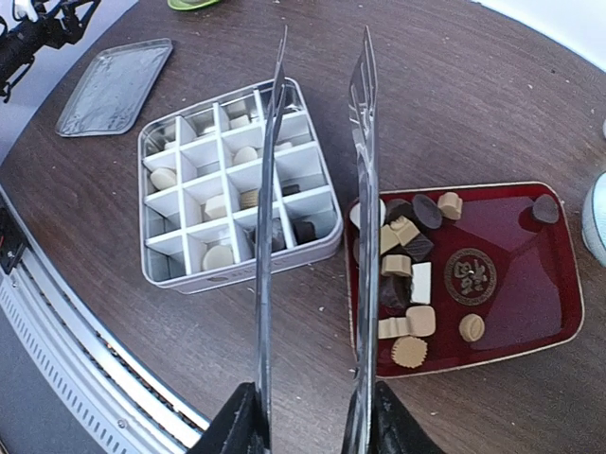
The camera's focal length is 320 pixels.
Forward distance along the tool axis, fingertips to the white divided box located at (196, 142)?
24.7 centimeters

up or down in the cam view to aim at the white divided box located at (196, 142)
up

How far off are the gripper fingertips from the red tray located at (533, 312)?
27.8 centimeters

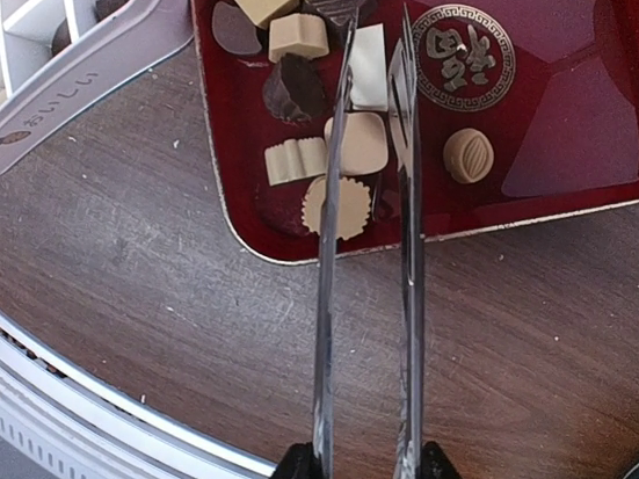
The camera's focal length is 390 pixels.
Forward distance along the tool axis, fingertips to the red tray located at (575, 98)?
12.8 centimeters

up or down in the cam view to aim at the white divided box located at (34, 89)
up

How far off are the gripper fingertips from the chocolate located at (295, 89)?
13.4 centimeters

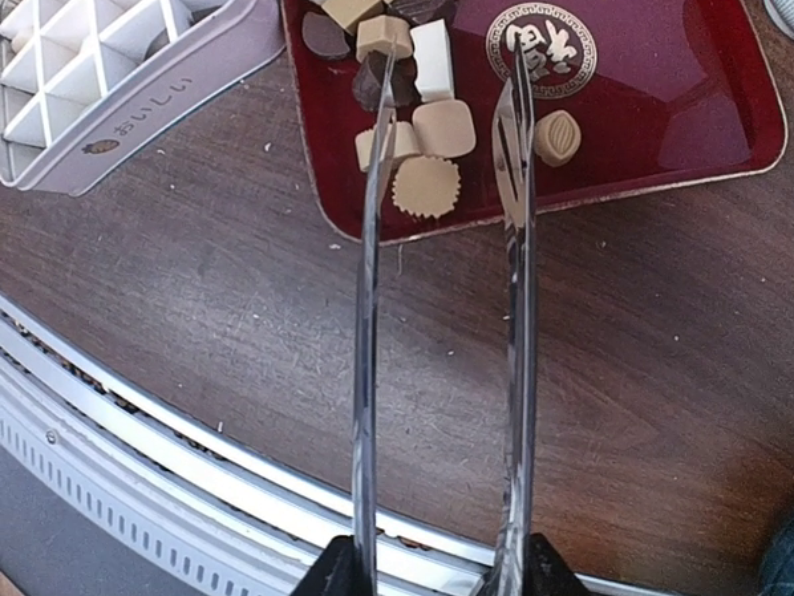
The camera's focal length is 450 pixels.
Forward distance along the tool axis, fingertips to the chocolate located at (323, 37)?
15.9 centimeters

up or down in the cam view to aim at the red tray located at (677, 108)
up

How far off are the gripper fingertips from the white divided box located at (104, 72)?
24.5 centimeters

